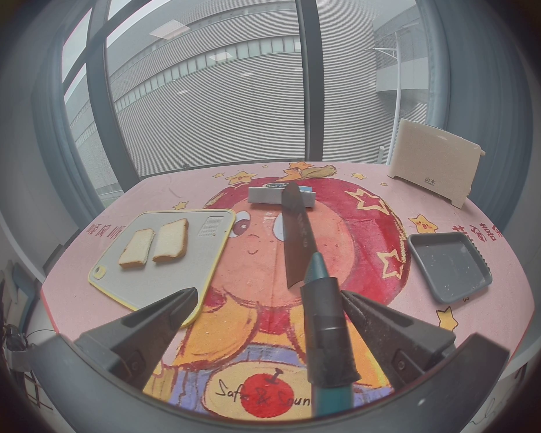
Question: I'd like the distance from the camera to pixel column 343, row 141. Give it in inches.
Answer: I'd say 27.5 inches.

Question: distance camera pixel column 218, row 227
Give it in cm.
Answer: Somewhere near 23.5 centimeters.

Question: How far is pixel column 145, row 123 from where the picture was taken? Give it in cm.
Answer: About 77.8 centimeters from the camera.

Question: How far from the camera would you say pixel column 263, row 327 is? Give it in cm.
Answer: 12.0 centimeters from the camera.

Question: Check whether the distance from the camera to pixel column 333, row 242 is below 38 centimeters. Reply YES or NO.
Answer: YES.

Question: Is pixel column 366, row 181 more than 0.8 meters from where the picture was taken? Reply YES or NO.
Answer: NO.

